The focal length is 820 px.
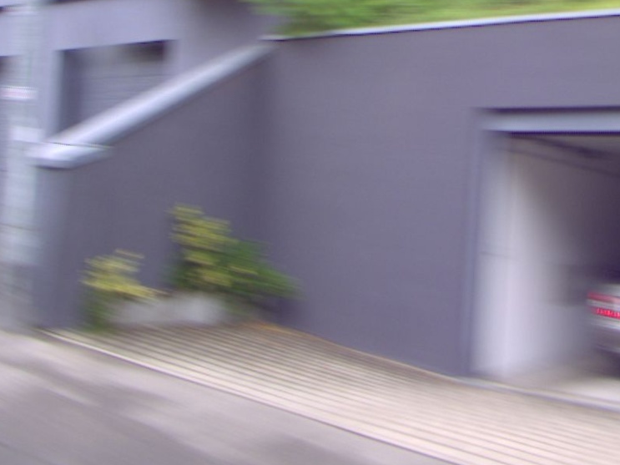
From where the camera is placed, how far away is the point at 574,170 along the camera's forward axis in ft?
29.9

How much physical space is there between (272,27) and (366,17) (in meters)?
1.29

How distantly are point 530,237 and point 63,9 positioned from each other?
7.78m

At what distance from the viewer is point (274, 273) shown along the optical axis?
8.73 meters

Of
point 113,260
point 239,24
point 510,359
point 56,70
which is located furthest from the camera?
point 56,70

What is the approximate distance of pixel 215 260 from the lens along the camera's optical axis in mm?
8665

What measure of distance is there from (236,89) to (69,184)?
245 cm

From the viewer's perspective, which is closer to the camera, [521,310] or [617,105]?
[617,105]

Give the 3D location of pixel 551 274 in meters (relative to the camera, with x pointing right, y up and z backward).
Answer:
(2.64, -0.45, -8.78)

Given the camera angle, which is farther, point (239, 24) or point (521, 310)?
point (239, 24)

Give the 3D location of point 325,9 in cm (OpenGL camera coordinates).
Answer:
(17, 229, -898)

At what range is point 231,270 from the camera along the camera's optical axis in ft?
28.3

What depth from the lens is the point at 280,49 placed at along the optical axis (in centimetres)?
926

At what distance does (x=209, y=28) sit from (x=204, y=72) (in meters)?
1.86

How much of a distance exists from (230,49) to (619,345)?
5745 millimetres

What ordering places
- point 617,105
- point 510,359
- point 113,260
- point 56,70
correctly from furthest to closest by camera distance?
1. point 56,70
2. point 510,359
3. point 113,260
4. point 617,105

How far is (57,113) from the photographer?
12910 mm

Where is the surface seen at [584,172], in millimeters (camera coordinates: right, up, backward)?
(3225, 678, -9339)

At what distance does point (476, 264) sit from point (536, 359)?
1.70 meters

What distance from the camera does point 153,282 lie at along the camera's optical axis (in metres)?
8.26

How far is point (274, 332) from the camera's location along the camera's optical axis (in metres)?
8.62

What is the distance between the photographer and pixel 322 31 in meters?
9.03

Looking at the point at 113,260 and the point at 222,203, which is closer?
the point at 113,260
